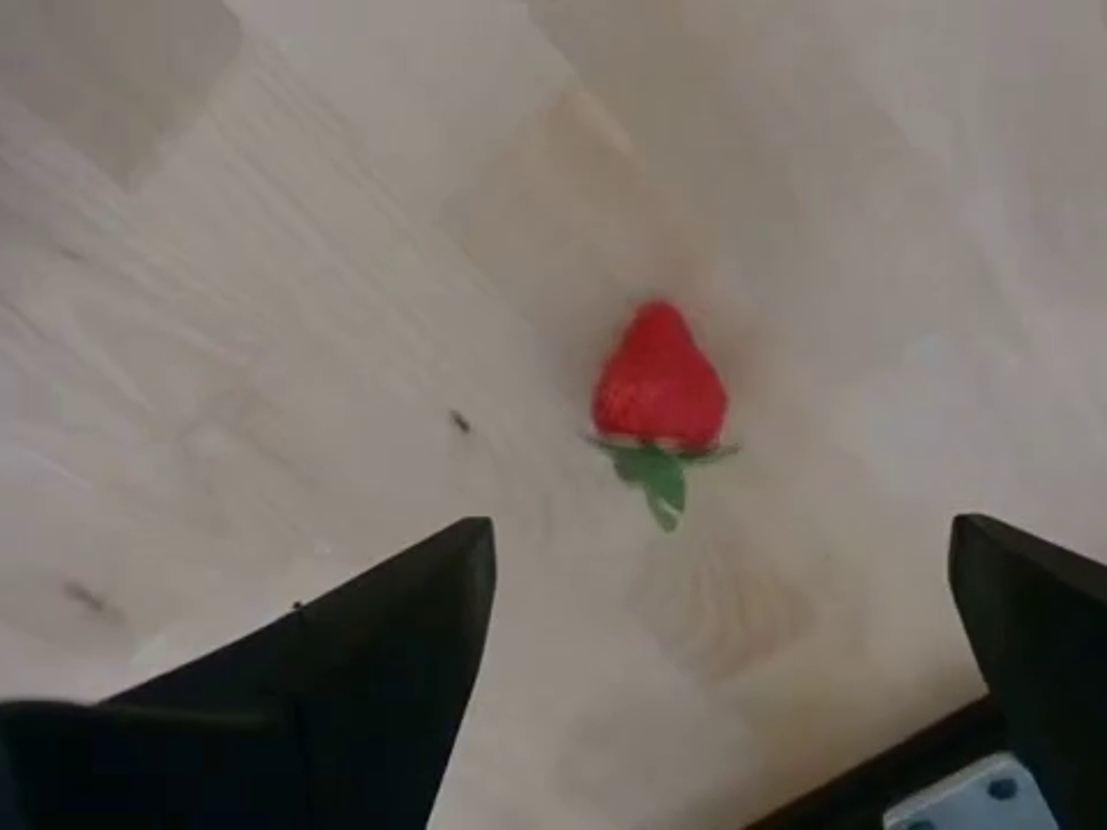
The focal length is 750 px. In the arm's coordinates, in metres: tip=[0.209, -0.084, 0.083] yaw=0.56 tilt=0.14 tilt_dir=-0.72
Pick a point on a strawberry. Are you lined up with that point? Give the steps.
Strawberry: pixel (658, 388)
Spot straight below the gripper: (681, 342)
Offset right in the image: about -0.006 m
Offset up in the image: about -0.007 m
Image right, in the arm's axes = (cos(yaw), sin(yaw)) = (cos(0.56), sin(0.56)) = (0.847, 0.531)
Image up, in the arm's axes = (-sin(yaw), cos(yaw)) = (-0.531, 0.847)
Move = offset right * image right + offset up * image up = -0.006 * (0.847, 0.531) + (-0.007) * (-0.531, 0.847) = (-0.001, -0.009) m
New position = tip + move = (0.209, -0.084) + (-0.001, -0.009) = (0.208, -0.093) m
Length of the move = sqrt((-0.001)^2 + (-0.009)^2) = 0.009 m
Lined up (within 0.02 m)? 0.009 < 0.02, so yes
